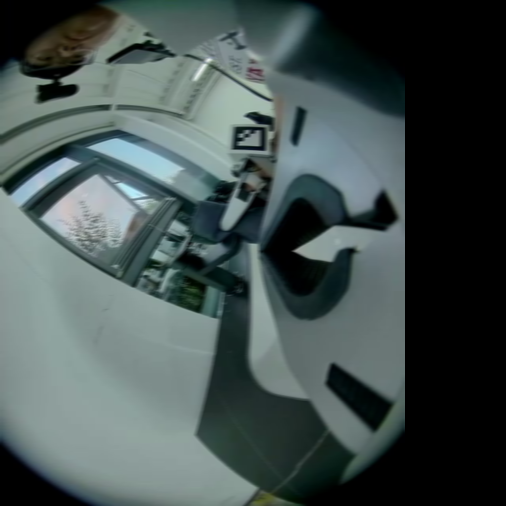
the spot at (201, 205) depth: 19.0 centimeters
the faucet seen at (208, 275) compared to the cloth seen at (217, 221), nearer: the cloth
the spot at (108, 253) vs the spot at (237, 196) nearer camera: the spot at (237, 196)
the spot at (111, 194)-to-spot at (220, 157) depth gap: 68.5 centimeters
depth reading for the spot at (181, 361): 22.4 centimeters
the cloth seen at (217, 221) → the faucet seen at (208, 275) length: 12.8 centimeters
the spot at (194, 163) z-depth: 138.4 centimeters
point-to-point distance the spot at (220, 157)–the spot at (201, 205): 174.2 centimeters
